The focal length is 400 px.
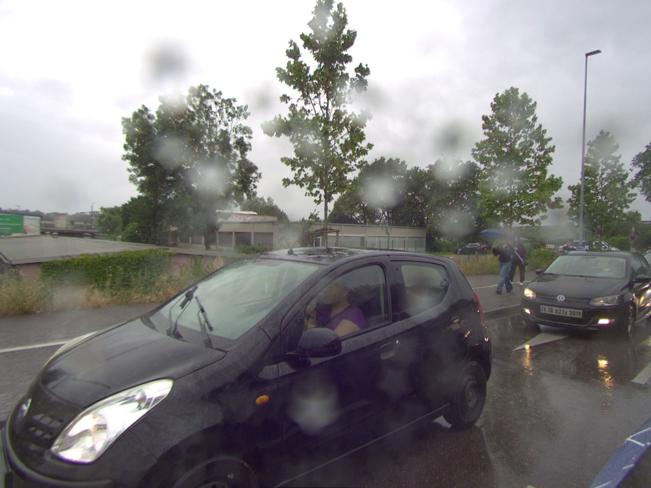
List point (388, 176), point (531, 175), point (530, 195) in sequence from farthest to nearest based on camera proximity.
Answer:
1. point (388, 176)
2. point (531, 175)
3. point (530, 195)

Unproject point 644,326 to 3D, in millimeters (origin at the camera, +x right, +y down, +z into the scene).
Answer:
(5829, 1453, 7566)

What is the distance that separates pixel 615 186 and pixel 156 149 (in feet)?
104

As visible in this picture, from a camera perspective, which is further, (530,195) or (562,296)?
(530,195)

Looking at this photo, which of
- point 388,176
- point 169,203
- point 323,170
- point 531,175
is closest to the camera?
point 323,170

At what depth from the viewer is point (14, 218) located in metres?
45.2

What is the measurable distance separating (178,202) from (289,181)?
74.8 feet

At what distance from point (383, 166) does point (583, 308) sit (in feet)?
226

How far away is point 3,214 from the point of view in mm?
44480

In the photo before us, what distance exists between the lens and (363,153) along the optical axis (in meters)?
12.4

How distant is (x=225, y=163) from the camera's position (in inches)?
1395

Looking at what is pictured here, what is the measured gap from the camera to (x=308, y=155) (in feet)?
36.8

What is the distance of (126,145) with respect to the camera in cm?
2979

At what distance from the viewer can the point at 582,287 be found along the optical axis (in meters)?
6.78

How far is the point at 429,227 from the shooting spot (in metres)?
61.9

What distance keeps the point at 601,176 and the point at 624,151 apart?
211 centimetres

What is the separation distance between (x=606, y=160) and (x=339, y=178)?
82.4ft

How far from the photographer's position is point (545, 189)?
758 inches

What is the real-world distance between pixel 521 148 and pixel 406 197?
5244 centimetres

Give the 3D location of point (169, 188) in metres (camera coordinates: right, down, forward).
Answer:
(-12.70, -4.31, 32.44)

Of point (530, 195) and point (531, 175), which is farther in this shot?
point (531, 175)

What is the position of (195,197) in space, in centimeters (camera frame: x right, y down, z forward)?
(-1191, -411, 3662)

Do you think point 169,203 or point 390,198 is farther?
point 390,198
